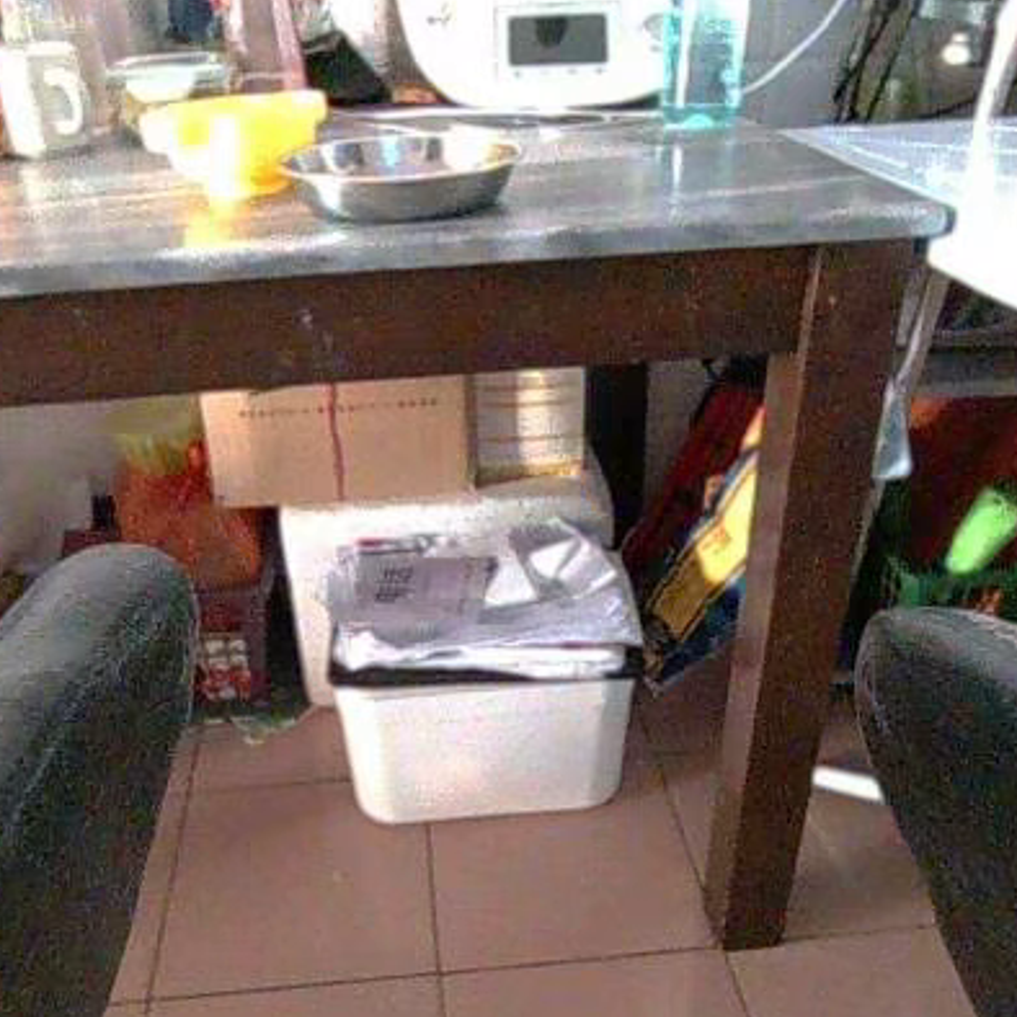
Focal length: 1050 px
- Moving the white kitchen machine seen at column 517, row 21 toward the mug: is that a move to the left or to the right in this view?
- left
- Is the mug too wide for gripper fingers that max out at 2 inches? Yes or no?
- yes
